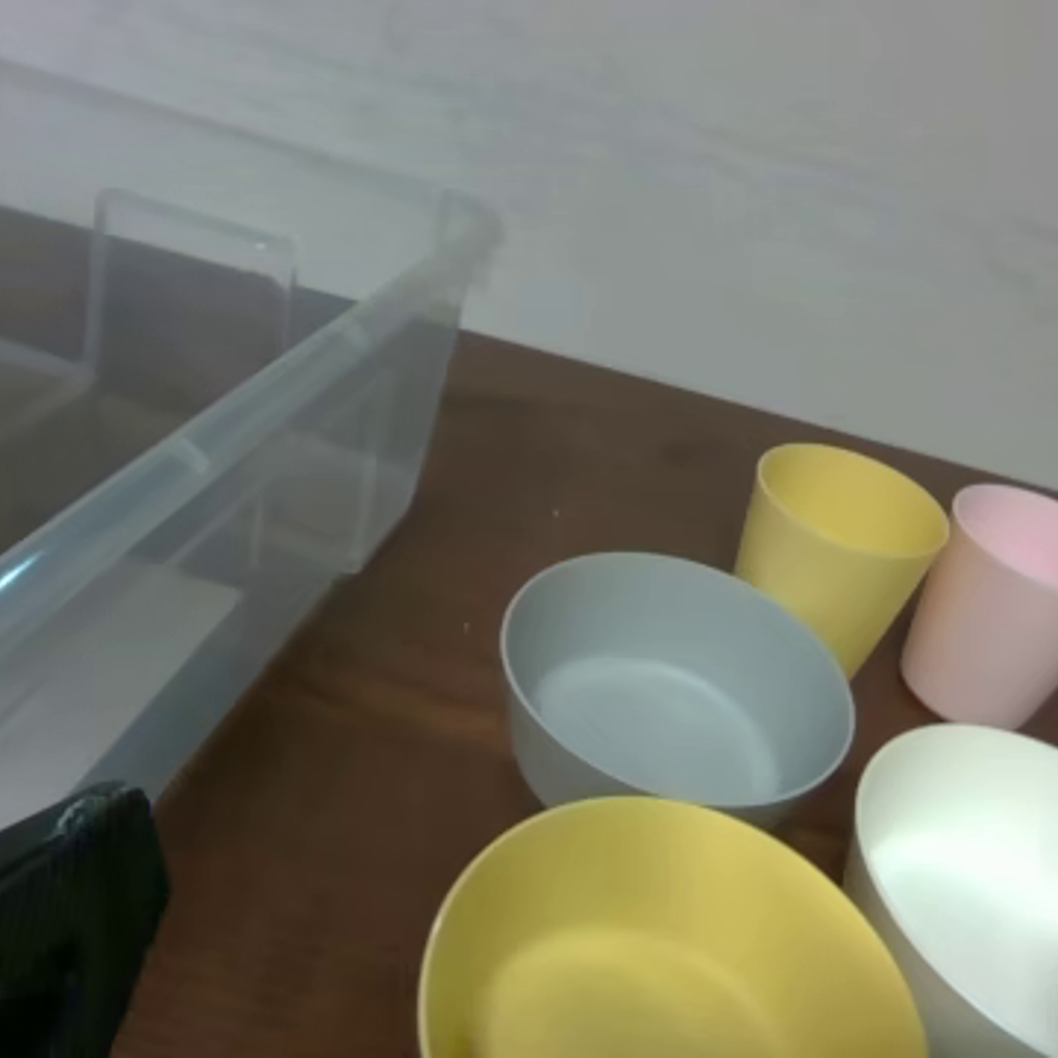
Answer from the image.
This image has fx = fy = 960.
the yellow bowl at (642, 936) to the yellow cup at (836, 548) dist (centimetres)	14
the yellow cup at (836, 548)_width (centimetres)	7
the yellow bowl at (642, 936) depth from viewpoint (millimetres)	271
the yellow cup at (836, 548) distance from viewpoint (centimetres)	34
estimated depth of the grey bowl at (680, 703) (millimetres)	364
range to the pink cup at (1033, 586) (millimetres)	344
